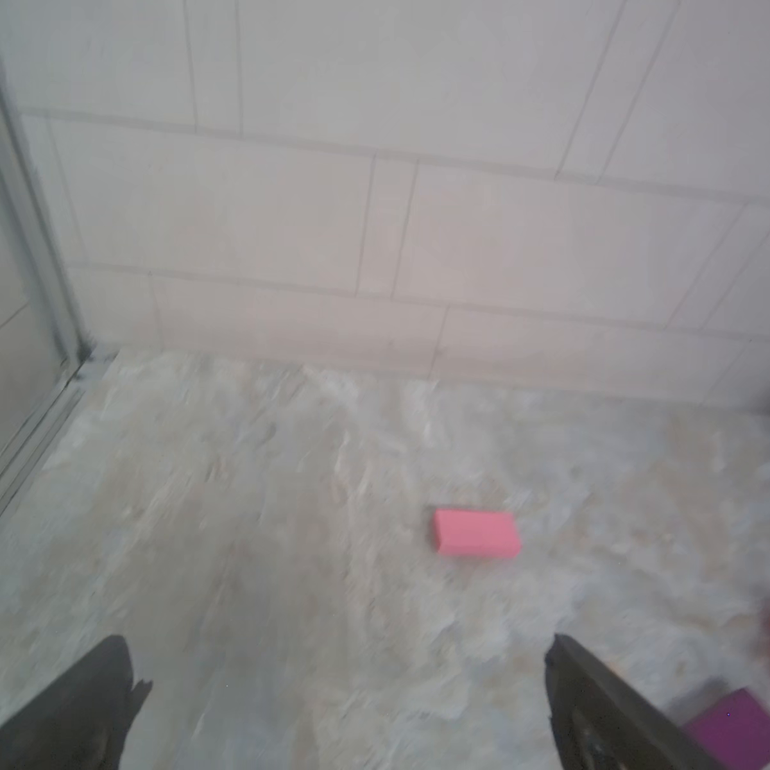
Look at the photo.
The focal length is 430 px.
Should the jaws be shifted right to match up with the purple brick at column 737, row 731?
yes

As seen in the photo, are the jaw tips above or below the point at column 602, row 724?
The jaw tips appear above the point at column 602, row 724 in the photo.

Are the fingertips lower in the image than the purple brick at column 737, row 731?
No.

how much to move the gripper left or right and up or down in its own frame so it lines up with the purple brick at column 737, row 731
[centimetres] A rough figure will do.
Go 22 centimetres to the right and 18 centimetres down.

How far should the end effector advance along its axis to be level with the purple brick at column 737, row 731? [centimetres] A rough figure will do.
The purple brick at column 737, row 731: 7 centimetres.

